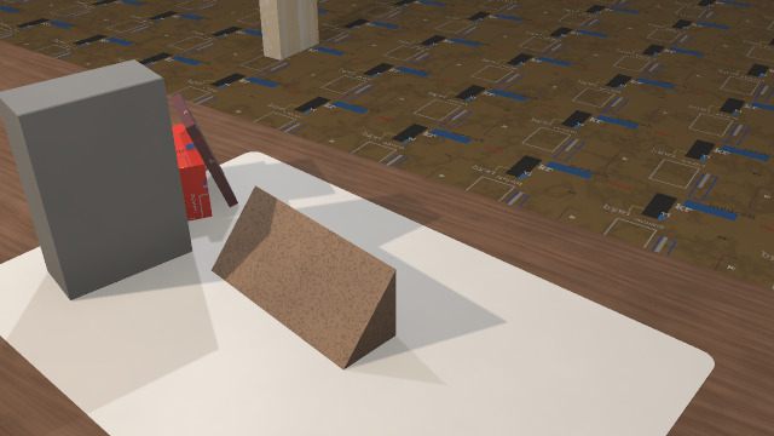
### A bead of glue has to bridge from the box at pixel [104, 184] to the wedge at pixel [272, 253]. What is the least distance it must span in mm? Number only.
32

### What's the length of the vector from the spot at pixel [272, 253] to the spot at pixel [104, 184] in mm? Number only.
127

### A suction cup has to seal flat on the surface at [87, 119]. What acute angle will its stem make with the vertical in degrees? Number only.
90

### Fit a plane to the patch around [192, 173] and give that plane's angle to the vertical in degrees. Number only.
1

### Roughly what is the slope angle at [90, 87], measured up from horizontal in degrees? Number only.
0

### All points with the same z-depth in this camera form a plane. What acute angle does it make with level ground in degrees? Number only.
58

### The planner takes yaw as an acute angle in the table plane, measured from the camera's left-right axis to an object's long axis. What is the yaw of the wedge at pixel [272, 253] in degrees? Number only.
46

